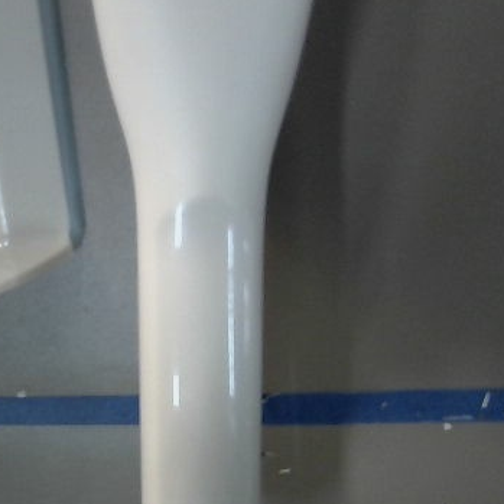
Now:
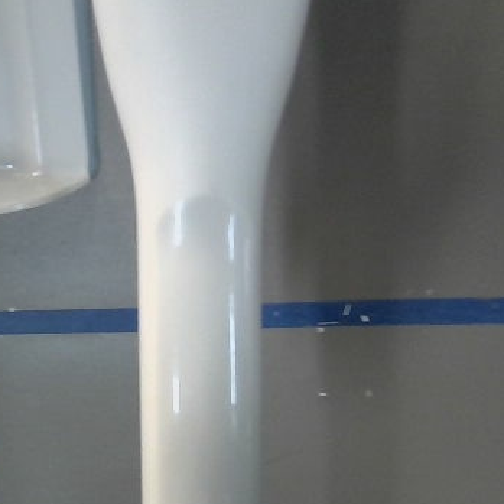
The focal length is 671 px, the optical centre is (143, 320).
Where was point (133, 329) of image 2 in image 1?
hidden
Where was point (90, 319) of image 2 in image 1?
[126, 408]
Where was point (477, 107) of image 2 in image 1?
out of view
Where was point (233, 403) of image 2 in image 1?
moved
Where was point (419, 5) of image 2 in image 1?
out of view
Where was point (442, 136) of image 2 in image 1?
out of view
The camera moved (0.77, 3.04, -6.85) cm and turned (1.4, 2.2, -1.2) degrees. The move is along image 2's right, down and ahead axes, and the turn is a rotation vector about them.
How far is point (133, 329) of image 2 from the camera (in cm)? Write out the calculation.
In image 1: hidden, so can't triangulate
Estimated depth ≈ 26.1 cm
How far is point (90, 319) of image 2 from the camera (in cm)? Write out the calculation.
In image 1: (126, 408)
Lens distortion: small
Without the rotation = (126, 408) rotated by (-1.4, -2.2, 1.2) degrees = (98, 424)
Parallax in y = 424 − 319 = 105 px
Pixels from centre = 424 − 320 = 104 px
Depth = (focal length × move down − pixels from centre × move ahead) ÷ parallax = (671 × 3.04 − 104 × (-6.85)) ÷ 105 = (2039.84 − (-712.4)) ÷ 105 = 2752.24 ÷ 105 = 26.2 cm
